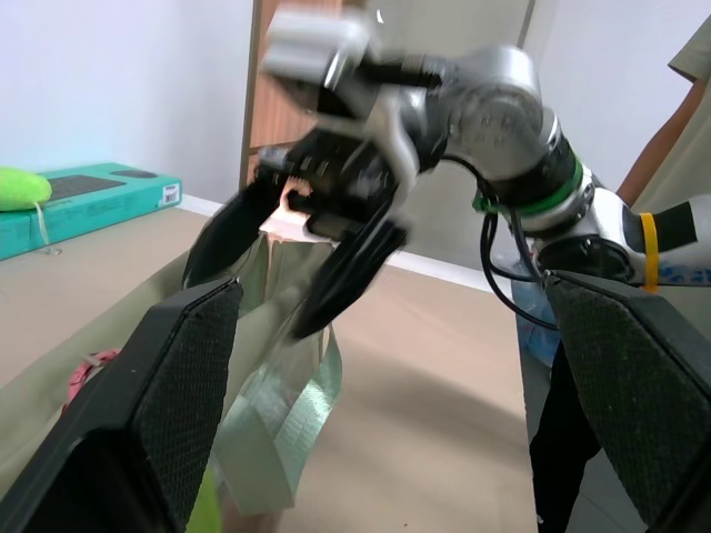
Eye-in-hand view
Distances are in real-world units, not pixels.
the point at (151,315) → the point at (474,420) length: 37.5 centimetres
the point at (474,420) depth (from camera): 39.6 centimetres
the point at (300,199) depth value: 23.6 centimetres
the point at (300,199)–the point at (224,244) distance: 4.7 centimetres
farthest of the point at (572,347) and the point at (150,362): the point at (572,347)
